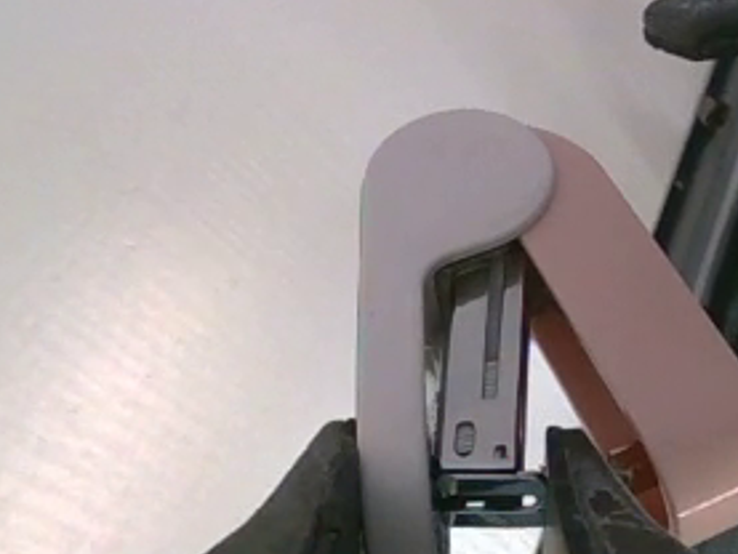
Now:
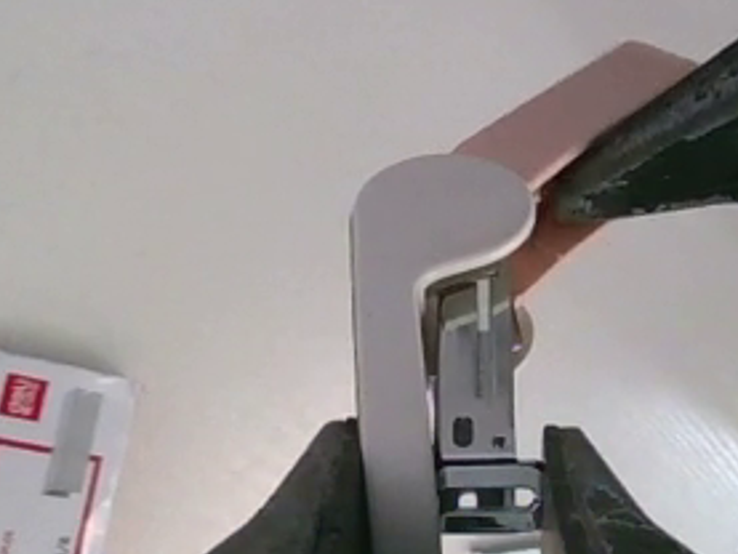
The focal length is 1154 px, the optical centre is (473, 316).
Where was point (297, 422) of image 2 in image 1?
[67, 427]
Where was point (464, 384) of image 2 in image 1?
moved
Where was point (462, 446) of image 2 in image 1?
moved
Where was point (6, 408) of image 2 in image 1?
out of view
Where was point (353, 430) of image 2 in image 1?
on the gripper
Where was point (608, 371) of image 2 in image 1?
hidden
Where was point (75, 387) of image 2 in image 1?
out of view
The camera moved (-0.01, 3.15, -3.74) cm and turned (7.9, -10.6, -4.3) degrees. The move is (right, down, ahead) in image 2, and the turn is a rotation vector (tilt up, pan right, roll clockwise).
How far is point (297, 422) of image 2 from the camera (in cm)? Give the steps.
In image 1: (67, 427)
Lens distortion: small
Without the rotation = (67, 427) rotated by (-7.9, 10.6, 4.3) degrees = (276, 560)
Parallax in y = 560 - 422 = 138 px
Pixels from centre = 560 - 316 = 244 px
Depth = (focal length × move down - pixels from centre × move ahead) / parallax = (1154 × 3.15 - 244 × (-3.74)) / 138 = (3635.1 - (-912.56)) / 138 = 4547.66 / 138 = 33.0 cm
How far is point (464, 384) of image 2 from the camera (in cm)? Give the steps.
In image 1: it moved, so can't triangulate
Estimated depth ≈ 14.5 cm
